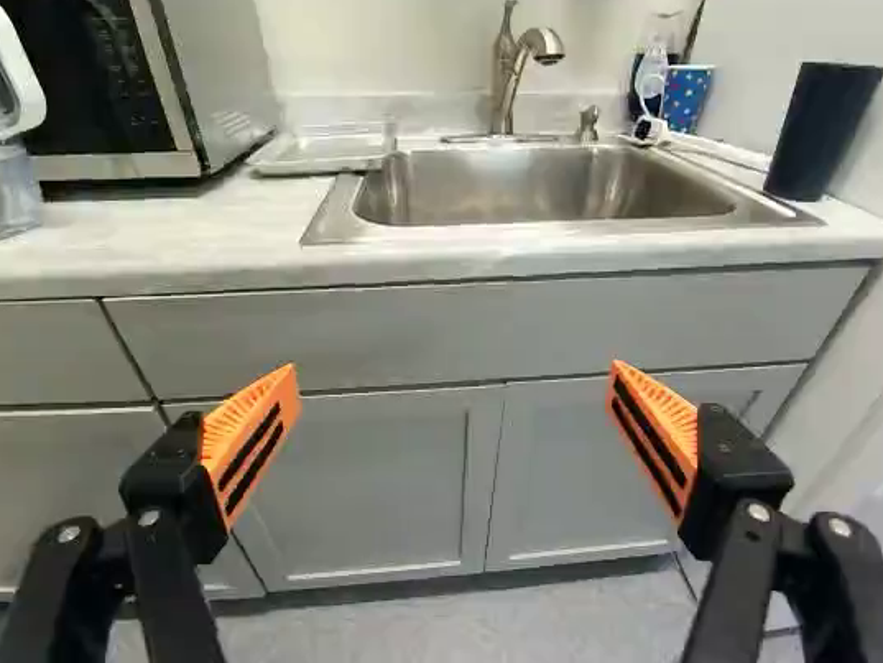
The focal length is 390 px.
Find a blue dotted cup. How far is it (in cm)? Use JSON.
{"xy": [688, 88], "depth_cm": 76.7}
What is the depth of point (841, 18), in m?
0.524
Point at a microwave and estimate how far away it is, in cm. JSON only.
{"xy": [132, 12], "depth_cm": 44.1}
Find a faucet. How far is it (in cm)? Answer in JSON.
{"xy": [541, 45], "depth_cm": 60.6}
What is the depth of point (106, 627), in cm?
9.9
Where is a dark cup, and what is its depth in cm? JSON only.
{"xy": [834, 91], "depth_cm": 46.4}
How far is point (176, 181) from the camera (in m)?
0.606
